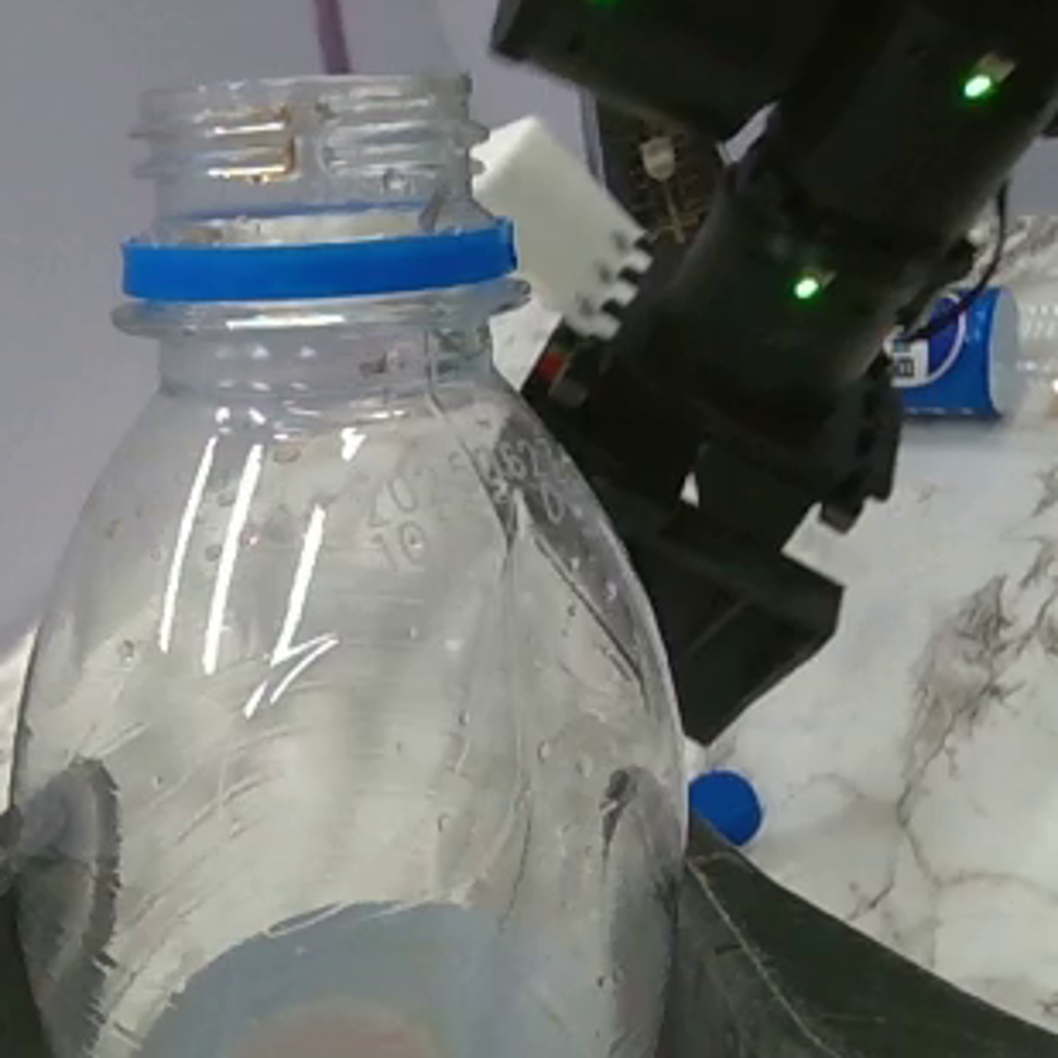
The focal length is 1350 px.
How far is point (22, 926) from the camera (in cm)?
11.1
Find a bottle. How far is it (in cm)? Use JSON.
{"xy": [354, 778], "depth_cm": 9.4}
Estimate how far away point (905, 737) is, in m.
0.510
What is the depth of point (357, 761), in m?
0.094
